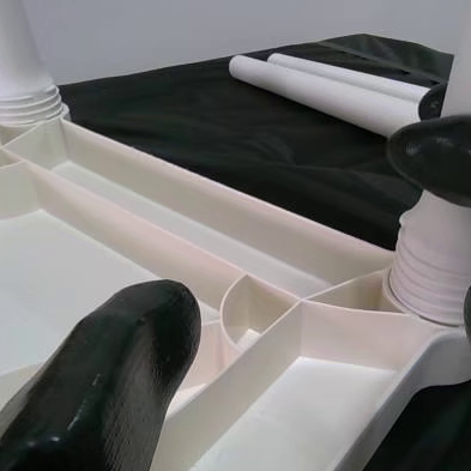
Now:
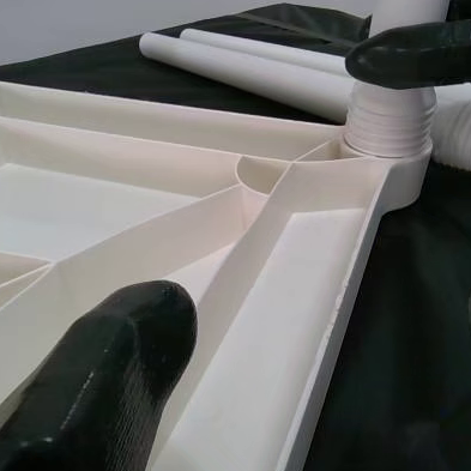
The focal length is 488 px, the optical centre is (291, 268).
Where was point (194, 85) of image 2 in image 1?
[279, 107]
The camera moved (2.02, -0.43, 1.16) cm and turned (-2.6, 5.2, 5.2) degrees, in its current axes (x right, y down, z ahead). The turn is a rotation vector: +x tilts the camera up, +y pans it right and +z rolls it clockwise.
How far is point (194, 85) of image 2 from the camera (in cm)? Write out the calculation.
Match in image 1: (279, 107)
Lens distortion: small
Without the rotation = (279, 107) rotated by (2.6, -5.2, -5.2) degrees = (218, 85)
Parallax in x = 218 - 194 = 24 px
Pixels from centre = 218 - 291 = -73 px
Depth = (focal length * move right - pixels from centre * move ahead) / parallax = (488 * 2.02 - (-73) * 1.16) / 24 = (985.76 - (-84.68)) / 24 = 1070.44 / 24 = 44.6 cm
